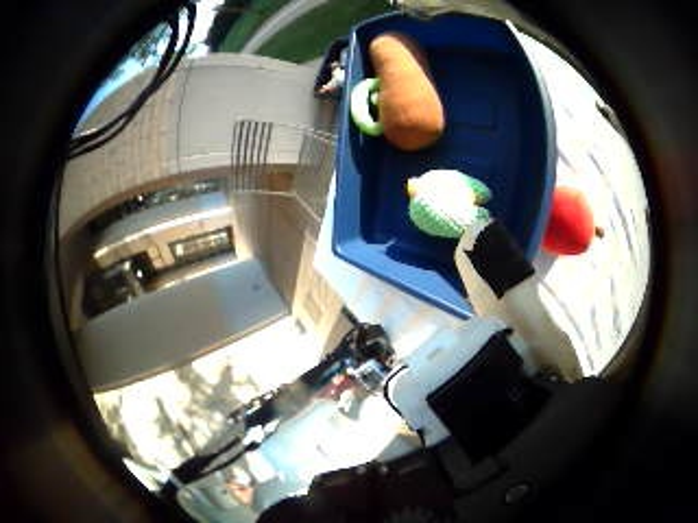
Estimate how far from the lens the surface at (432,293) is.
~0.173 m
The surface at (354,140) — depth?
~0.200 m
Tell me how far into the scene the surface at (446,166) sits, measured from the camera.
~0.193 m
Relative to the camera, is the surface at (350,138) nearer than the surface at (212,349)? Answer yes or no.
yes
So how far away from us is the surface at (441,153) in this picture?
~0.190 m
